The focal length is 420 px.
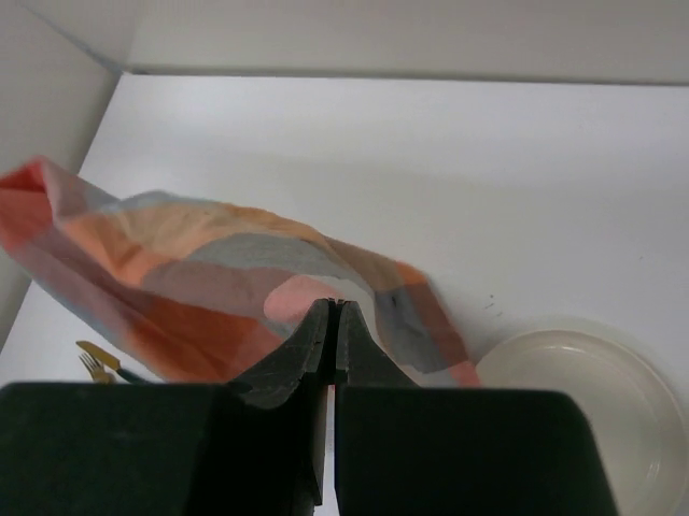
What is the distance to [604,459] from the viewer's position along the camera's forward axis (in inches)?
15.74

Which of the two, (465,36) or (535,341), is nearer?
(535,341)

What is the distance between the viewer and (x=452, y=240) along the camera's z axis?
0.517m

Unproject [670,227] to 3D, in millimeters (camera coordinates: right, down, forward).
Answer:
(332, -29, 439)

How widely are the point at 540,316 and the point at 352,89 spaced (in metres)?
0.420

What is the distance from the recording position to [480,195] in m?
0.521

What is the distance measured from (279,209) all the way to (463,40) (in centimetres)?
32.9

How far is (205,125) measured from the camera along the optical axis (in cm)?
73.2

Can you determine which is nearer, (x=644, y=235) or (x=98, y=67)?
(x=644, y=235)

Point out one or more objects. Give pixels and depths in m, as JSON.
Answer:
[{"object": "gold fork", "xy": [93, 369], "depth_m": 0.665}]

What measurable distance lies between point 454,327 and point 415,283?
0.069 metres

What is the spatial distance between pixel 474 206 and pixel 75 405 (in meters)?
0.521

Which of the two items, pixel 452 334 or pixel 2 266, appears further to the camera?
pixel 2 266

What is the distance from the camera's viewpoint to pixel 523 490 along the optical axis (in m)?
0.028

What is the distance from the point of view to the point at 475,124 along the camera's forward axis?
55.2cm

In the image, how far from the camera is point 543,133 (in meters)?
0.517

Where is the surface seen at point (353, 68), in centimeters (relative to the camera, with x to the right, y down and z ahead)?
(-0.1, -28.0, 63.1)

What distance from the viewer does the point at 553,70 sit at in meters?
0.515
